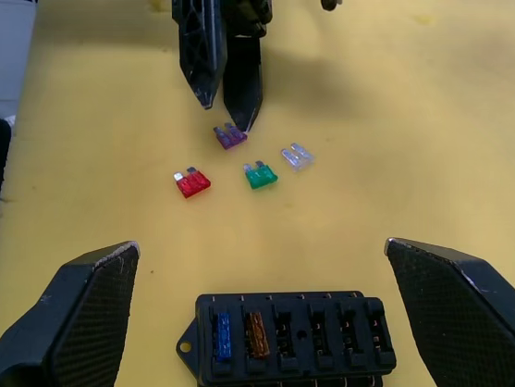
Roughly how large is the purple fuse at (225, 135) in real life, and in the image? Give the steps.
Physical span ≈ 1.6 cm
Endpoints: (217, 139), (239, 130)
Span in the image = sqrt((239 - 217)^2 + (139 - 130)^2) = 24 px
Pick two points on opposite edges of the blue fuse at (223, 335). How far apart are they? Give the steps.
Physical span ≈ 2.0 cm
Endpoints: (223, 313), (223, 360)
Span in the image = 360 - 313 = 47 px
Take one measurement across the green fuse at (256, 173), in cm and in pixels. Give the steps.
Physical span ≈ 1.6 cm
Endpoints: (247, 177), (270, 169)
Span in the image = sqrt((270 - 247)^2 + (177 - 169)^2) = 24 px
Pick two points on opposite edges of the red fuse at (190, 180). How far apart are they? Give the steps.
Physical span ≈ 1.7 cm
Endpoints: (179, 186), (203, 174)
Span in the image = sqrt((203 - 179)^2 + (186 - 174)^2) = 27 px
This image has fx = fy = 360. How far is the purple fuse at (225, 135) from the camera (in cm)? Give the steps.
Distance = focal length * physical span / span in the image = 360 * 1.6 / 24 = 24.0 cm
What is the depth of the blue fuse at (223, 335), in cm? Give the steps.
Distance = focal length * physical span / span in the image = 360 * 2.0 / 47 = 15.3 cm
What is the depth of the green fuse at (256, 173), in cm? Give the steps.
Distance = focal length * physical span / span in the image = 360 * 1.6 / 24 = 24.0 cm
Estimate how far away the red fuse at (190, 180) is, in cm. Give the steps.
Distance = focal length * physical span / span in the image = 360 * 1.7 / 27 = 22.7 cm
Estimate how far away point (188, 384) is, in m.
0.175
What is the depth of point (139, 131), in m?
0.235
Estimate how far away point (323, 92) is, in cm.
28.9
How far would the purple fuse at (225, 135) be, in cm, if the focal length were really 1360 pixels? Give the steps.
Distance = focal length * physical span / span in the image = 1360 * 1.6 / 24 = 90.7 cm
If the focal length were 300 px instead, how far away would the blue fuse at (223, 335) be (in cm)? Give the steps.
Distance = focal length * physical span / span in the image = 300 * 2.0 / 47 = 12.8 cm
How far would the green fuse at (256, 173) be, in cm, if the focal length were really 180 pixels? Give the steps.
Distance = focal length * physical span / span in the image = 180 * 1.6 / 24 = 12.0 cm
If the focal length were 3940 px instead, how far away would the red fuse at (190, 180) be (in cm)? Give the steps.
Distance = focal length * physical span / span in the image = 3940 * 1.7 / 27 = 248.1 cm
